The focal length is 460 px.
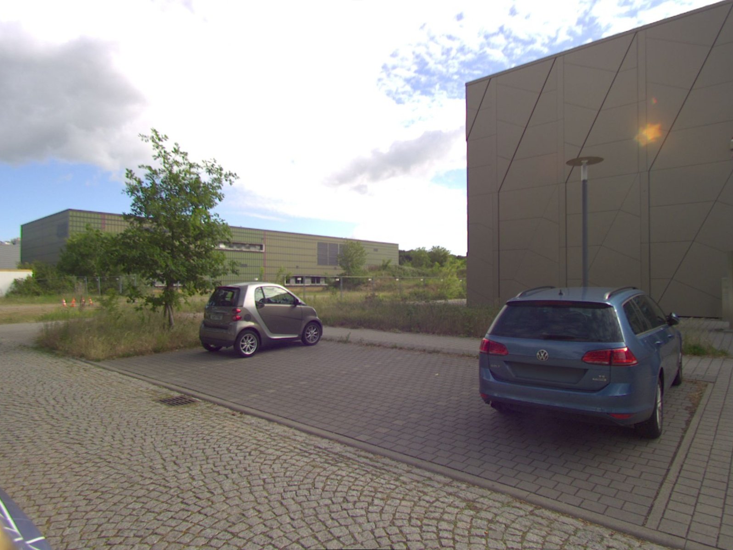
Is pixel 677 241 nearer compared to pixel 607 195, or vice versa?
pixel 677 241

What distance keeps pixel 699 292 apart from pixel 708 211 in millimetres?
2560

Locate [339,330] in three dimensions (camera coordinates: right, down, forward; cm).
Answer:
(-84, 168, 1429)

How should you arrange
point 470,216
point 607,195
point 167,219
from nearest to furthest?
point 167,219, point 607,195, point 470,216

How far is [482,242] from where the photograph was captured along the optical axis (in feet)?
65.1

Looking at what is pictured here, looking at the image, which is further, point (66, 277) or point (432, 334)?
point (66, 277)

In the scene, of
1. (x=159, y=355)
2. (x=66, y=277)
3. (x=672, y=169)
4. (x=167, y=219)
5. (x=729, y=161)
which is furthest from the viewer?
(x=66, y=277)

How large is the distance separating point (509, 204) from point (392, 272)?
58303 millimetres

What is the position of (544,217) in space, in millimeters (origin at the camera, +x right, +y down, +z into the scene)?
(7014, -2231, 18177)

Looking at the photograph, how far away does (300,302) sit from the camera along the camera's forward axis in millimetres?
10730

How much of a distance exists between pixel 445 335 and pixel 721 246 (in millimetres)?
9649

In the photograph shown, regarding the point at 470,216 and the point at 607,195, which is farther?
the point at 470,216

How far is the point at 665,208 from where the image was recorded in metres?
15.6

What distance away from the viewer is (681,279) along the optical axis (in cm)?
1524

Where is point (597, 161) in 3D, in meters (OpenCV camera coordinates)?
(5.35, -2.57, 10.66)

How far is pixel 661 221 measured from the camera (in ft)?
51.3

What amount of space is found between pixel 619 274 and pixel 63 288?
4452 centimetres

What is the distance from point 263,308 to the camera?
9.97 metres

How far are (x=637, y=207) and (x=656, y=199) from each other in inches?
24.3

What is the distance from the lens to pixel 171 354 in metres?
10.4

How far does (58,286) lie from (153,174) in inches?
1451

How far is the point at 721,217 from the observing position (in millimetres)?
14567

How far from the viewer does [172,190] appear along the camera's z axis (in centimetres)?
1275
